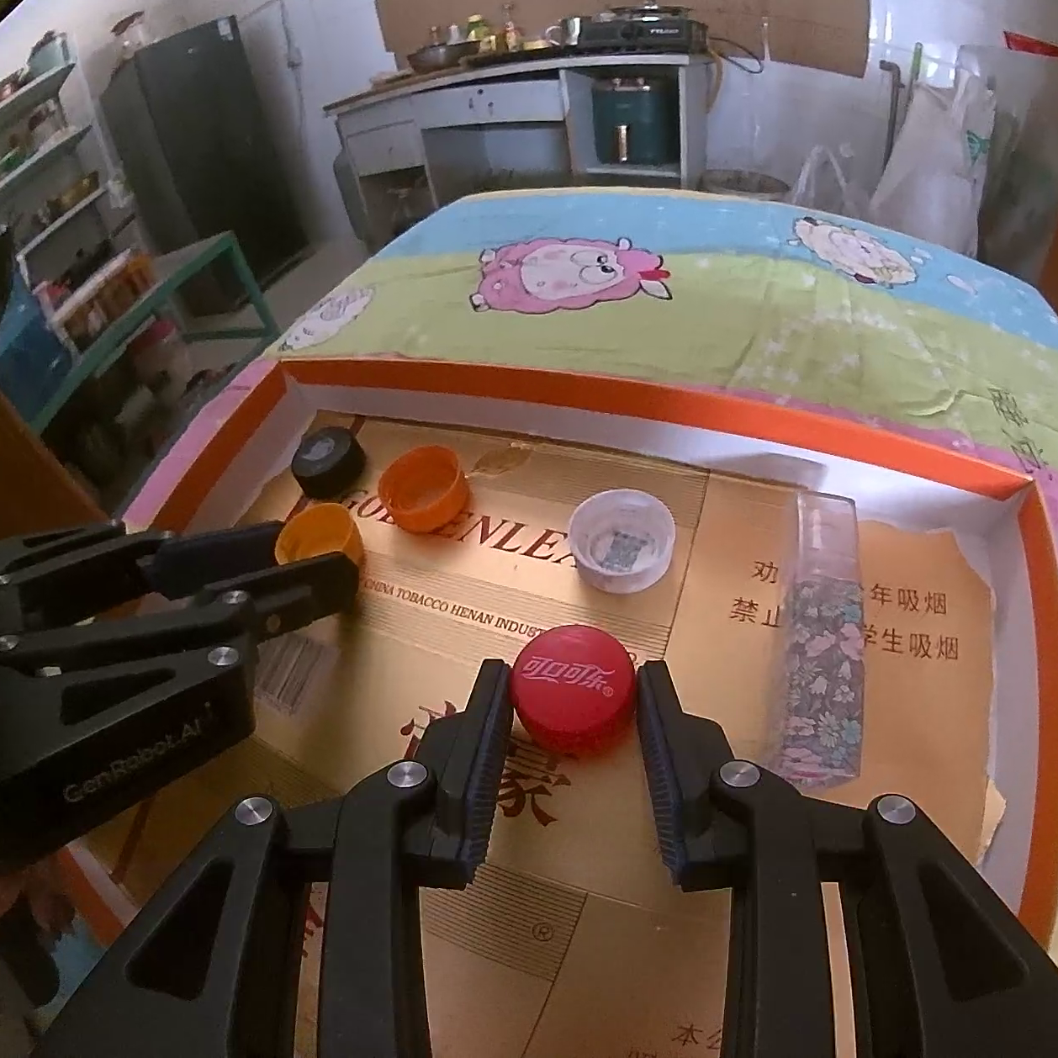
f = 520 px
<question>If the items were numbered upward starting from the bottom of the picture, which of the red cap at (571, 687) or the orange lid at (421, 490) gets the smaller number?</question>
<answer>the red cap</answer>
<question>Someone ordered these by distance from the lens, farthest first: the orange lid, then the red cap at (571, 687). Is that correct or wrong?</question>
<answer>correct</answer>
